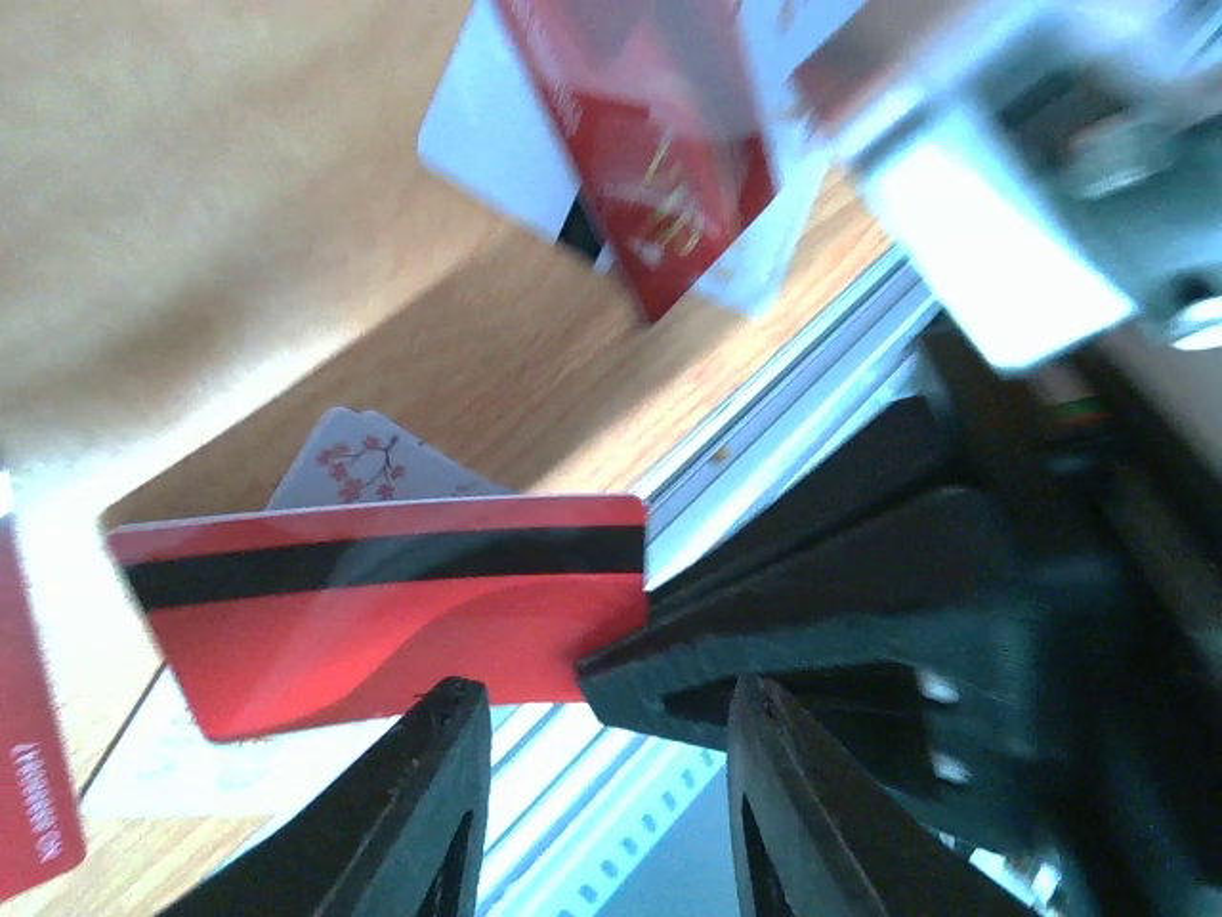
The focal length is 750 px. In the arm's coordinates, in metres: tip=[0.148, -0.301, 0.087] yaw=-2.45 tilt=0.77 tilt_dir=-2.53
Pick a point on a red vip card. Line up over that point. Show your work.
Red vip card: at (302, 619)
Where the gripper would land: (443, 578)
Gap right in the picture ≈ -0.019 m
Gap up in the picture ≈ -0.005 m
Picture right, in the arm's axes = (cos(yaw), sin(yaw)) = (cos(-2.45), sin(-2.45)) = (-0.770, -0.638)
Picture up, in the arm's axes = (-sin(yaw), cos(yaw)) = (0.638, -0.770)
Move = gap right * picture right + gap up * picture up = -0.019 * (-0.770, -0.638) + (-0.005) * (0.638, -0.770) = (0.011, 0.016) m
Target = tip + move = (0.148, -0.301) + (0.011, 0.016) = (0.159, -0.285) m
Length of the move = sqrt(0.011^2 + 0.016^2) = 0.019 m
Lined up before the move (within 0.02 m)? 0.019 < 0.02, so yes
